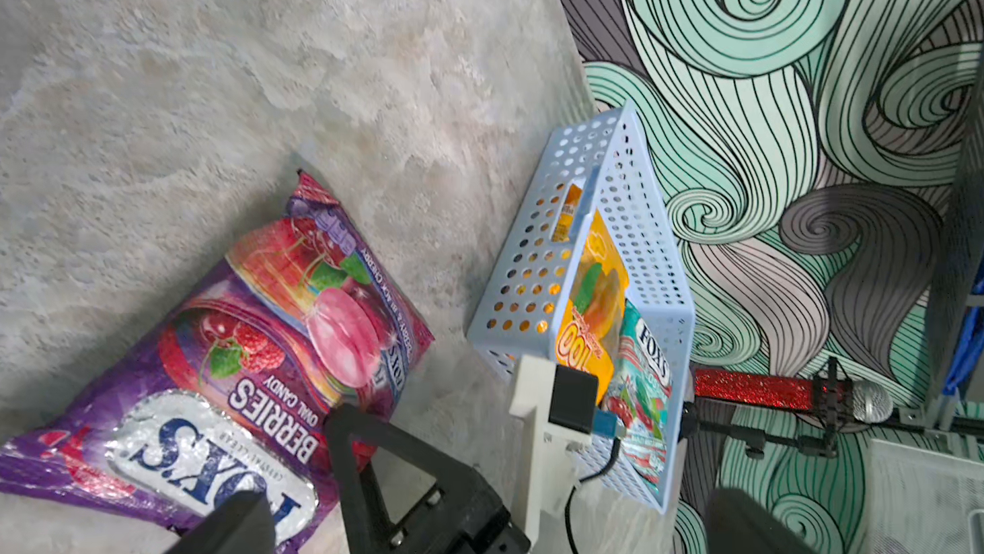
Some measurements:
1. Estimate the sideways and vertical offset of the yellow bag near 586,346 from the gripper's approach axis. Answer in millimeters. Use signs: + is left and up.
(-85, -154)
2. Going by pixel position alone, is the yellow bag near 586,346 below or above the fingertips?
above
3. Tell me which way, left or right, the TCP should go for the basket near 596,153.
right
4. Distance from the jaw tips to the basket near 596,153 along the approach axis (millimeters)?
323
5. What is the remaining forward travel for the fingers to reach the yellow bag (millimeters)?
250
